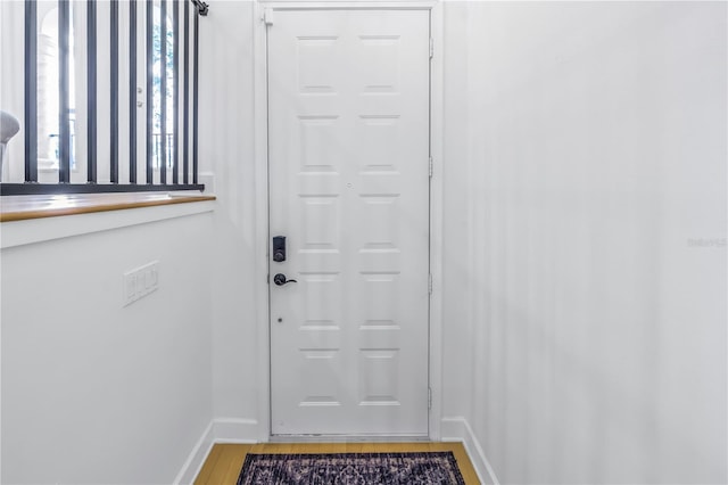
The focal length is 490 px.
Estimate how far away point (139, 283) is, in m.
1.655
